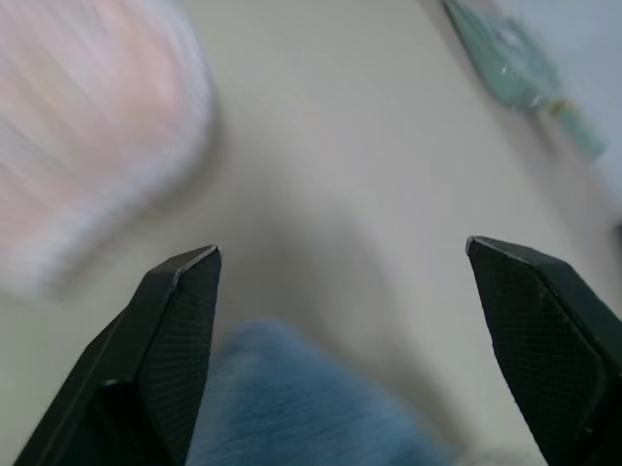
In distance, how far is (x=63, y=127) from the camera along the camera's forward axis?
12.6 cm

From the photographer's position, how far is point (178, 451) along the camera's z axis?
0.219 ft

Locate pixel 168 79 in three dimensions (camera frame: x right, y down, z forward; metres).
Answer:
(-0.057, -0.061, 0.158)

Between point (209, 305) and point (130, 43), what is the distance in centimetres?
12.1

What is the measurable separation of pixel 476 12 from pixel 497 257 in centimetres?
43.2

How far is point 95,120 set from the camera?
134 millimetres

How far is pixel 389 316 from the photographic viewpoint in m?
0.177

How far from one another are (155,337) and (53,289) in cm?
6.3

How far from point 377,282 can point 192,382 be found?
0.393 feet

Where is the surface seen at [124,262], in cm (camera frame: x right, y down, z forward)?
(-5.6, 0.9, 11.9)

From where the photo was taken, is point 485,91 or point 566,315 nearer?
point 566,315

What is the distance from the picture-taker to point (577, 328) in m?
0.063

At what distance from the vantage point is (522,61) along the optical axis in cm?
43.0

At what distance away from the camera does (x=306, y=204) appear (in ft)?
0.590

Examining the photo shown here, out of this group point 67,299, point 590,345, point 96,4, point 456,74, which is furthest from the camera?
point 456,74

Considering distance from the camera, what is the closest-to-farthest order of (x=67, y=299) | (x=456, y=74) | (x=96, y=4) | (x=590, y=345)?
(x=590, y=345), (x=67, y=299), (x=96, y=4), (x=456, y=74)

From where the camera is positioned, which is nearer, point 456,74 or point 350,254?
point 350,254

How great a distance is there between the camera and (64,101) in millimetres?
130

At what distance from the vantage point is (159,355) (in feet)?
0.205

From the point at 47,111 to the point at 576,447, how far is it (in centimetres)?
15.8

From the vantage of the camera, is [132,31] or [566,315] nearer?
[566,315]

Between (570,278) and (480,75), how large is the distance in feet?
1.238

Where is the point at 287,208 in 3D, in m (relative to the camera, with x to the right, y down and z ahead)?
(-0.010, -0.010, 0.172)
